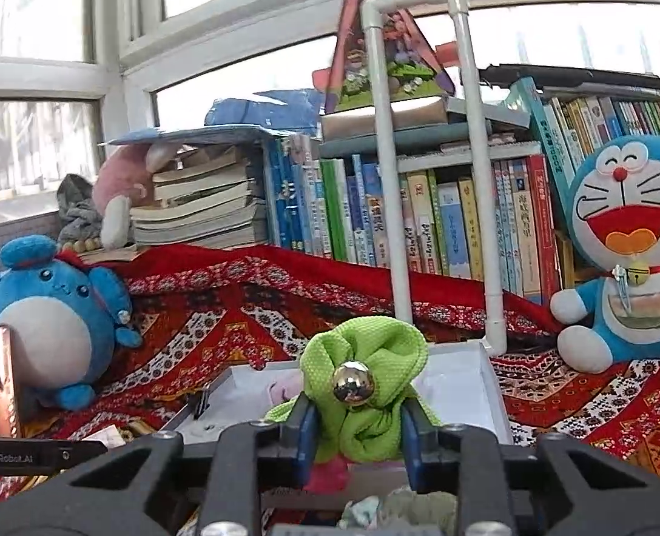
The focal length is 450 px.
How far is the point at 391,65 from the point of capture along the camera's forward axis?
579 millimetres

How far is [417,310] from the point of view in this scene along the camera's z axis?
54.2 centimetres

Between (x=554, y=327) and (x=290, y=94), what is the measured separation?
0.56 metres

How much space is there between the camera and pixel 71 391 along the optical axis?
1.747ft

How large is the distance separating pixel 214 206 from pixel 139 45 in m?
0.51

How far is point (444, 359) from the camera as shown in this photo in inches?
18.61

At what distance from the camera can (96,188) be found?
2.041 ft

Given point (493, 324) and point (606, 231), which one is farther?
point (493, 324)

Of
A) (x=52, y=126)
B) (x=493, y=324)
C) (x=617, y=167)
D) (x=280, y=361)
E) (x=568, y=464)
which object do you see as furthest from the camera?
(x=52, y=126)

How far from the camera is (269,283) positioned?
0.55 metres

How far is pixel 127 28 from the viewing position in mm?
795

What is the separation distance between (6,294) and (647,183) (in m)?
0.75

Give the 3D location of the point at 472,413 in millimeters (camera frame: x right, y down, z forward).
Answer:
(127, 130, 374)

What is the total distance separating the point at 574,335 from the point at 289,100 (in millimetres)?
574

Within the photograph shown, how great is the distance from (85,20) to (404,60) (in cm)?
71.8

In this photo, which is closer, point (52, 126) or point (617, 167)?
point (617, 167)

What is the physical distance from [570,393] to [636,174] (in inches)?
8.74

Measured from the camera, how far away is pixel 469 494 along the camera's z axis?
0.06 m

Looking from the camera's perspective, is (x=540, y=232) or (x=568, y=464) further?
(x=540, y=232)

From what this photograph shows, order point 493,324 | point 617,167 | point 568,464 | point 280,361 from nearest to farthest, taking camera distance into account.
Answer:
point 568,464 → point 617,167 → point 493,324 → point 280,361

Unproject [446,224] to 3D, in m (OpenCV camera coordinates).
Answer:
(0.145, -0.056, 0.556)

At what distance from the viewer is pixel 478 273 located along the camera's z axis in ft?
1.83

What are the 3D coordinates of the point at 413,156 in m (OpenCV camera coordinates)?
(0.102, -0.139, 0.543)
